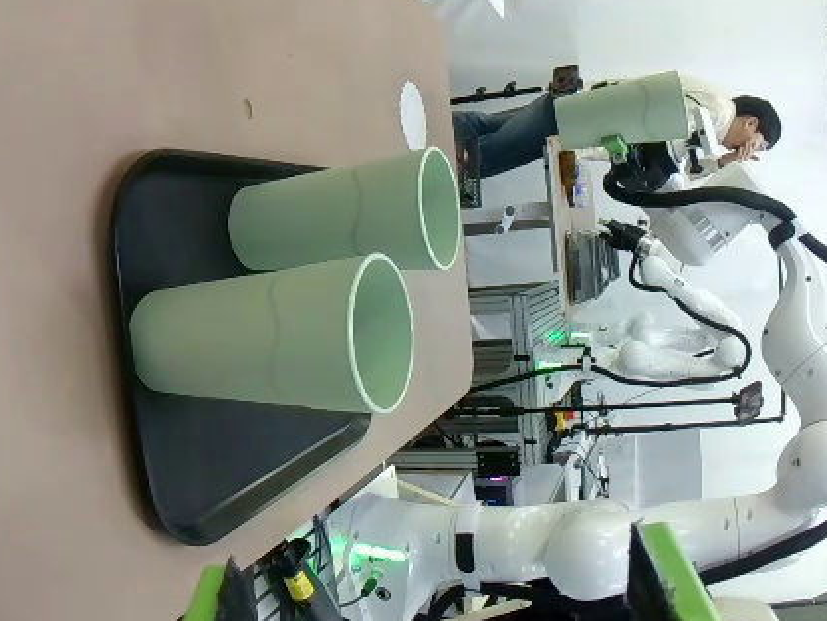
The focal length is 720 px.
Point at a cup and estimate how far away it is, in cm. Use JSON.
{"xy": [320, 336], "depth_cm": 35.3}
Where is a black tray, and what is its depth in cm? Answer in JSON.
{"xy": [219, 459], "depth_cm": 50.7}
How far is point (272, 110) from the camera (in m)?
0.615
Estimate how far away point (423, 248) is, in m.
0.478
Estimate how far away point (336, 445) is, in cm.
69.5
